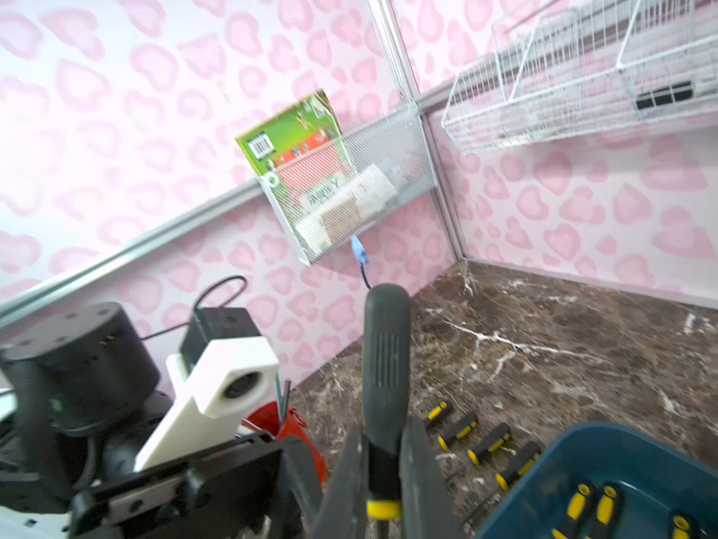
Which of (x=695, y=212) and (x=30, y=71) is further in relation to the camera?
(x=30, y=71)

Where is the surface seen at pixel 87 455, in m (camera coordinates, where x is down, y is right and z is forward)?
(0.118, -0.185, 0.214)

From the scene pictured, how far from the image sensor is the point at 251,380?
157 mm

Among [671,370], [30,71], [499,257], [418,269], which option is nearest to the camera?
[671,370]

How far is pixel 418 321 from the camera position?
2.212 ft

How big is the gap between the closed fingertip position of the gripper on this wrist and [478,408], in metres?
0.40

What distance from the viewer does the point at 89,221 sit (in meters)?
0.55

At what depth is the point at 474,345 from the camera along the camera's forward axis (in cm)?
53.5

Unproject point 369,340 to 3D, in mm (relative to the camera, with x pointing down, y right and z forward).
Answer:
(19, 3, 86)

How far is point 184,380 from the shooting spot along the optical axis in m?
0.15

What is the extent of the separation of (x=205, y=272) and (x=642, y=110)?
0.69 metres

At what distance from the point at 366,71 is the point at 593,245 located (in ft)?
1.92

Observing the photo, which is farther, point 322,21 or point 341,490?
point 322,21

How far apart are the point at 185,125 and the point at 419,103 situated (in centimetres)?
48.1

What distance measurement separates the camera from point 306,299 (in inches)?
28.42

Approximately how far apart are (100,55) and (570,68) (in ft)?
2.42

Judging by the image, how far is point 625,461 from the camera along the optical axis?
0.28m

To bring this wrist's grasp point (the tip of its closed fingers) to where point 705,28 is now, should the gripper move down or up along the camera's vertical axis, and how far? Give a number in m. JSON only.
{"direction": "up", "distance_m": 0.294}

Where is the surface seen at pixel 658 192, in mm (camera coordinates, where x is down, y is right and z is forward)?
(-103, 434, 414)

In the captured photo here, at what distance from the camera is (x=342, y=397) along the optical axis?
0.58 m

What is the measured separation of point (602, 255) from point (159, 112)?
83.4cm

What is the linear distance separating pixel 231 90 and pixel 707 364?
82.9 cm

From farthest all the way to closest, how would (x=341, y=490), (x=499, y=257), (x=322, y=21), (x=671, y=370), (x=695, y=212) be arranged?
(x=499, y=257) > (x=322, y=21) > (x=695, y=212) > (x=671, y=370) > (x=341, y=490)

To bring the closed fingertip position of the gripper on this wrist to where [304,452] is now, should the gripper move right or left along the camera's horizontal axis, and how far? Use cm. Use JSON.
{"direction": "left", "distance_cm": 4.4}

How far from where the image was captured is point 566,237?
1.862 feet

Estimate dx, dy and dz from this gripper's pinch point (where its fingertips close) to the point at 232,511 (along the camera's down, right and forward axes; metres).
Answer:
(0.004, -0.040, -0.019)
